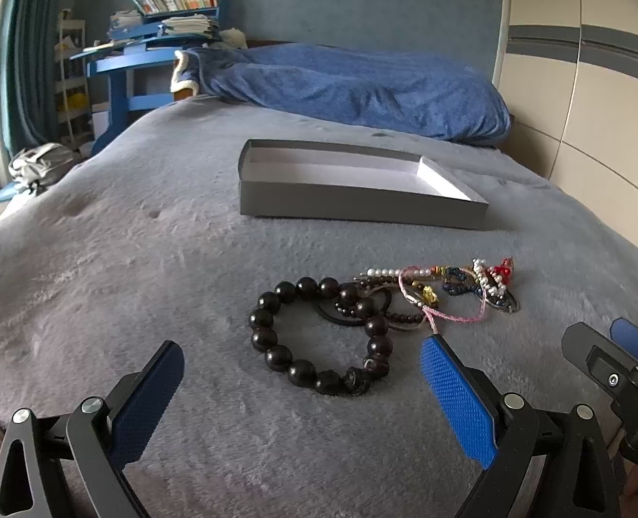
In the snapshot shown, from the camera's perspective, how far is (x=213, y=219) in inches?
10.53

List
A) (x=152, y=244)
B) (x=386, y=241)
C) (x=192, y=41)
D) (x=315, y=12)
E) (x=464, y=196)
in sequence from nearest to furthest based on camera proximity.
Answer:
(x=152, y=244)
(x=386, y=241)
(x=464, y=196)
(x=192, y=41)
(x=315, y=12)

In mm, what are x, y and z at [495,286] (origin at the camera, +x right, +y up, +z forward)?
(154, -24, 224)

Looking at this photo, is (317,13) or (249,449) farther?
(317,13)

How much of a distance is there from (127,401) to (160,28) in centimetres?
168.5

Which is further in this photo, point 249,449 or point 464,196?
point 464,196

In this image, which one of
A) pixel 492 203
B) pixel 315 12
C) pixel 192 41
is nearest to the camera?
pixel 492 203

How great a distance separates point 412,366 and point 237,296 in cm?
11.7

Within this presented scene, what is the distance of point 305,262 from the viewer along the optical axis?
0.229m

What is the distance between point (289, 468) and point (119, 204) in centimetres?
30.4

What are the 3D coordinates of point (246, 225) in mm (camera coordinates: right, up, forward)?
(-66, 31, 264)

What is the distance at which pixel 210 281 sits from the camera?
0.193 m

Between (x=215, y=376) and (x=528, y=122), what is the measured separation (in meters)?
2.046

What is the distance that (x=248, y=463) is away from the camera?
9.9 centimetres

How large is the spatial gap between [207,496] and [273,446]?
0.038 m

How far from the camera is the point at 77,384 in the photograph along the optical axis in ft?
0.343

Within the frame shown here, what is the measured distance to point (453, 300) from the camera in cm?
21.1

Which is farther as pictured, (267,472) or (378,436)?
(378,436)

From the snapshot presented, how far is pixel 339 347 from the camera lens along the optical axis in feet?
0.535

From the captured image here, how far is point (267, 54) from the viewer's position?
3.688 ft

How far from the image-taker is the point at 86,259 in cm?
18.7

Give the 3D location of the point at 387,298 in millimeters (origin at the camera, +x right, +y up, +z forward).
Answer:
(48, -28, 204)

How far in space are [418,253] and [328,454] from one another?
0.200 m
